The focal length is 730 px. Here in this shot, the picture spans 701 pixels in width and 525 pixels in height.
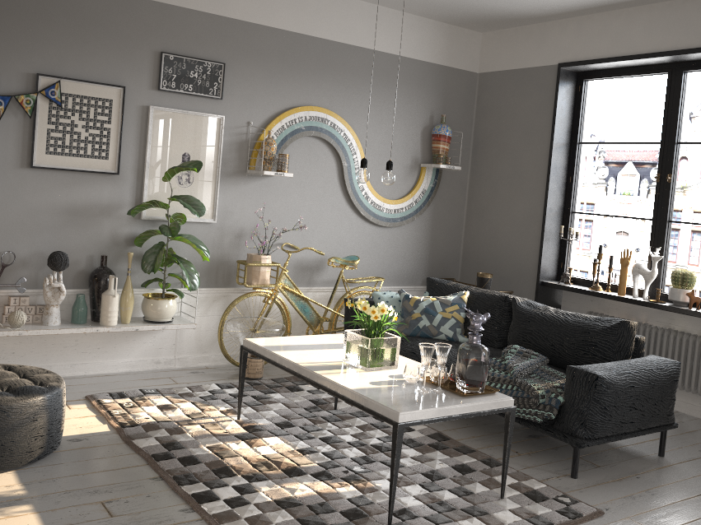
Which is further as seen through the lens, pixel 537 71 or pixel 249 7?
pixel 537 71

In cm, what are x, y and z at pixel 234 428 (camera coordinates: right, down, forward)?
(-66, 95, 421)

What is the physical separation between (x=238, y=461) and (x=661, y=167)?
3.86 m

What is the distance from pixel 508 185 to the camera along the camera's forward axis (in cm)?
652

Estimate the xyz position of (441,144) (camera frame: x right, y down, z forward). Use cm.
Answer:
(81, -105, 645)

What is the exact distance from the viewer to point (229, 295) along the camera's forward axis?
561 cm

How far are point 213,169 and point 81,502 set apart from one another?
2801mm

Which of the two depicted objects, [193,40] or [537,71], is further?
[537,71]

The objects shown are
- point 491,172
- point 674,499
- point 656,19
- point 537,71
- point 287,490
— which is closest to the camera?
point 287,490

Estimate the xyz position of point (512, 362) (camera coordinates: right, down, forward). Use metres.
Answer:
(0.98, 0.60, 4.47)

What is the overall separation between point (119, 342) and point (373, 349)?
224 cm

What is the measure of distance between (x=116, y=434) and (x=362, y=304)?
1524mm

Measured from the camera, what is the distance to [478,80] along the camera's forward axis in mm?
6821

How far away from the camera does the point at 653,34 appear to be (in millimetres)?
5382

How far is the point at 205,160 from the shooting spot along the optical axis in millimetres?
5318

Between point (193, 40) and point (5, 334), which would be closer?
point (5, 334)

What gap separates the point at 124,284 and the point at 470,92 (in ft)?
12.1

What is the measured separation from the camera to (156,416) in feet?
13.9

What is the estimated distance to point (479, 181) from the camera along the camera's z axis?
681 centimetres

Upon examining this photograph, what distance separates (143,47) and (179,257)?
58.4 inches

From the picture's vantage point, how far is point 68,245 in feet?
15.9

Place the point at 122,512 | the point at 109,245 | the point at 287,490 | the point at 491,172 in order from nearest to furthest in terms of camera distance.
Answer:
the point at 122,512 → the point at 287,490 → the point at 109,245 → the point at 491,172

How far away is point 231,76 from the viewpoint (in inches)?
211
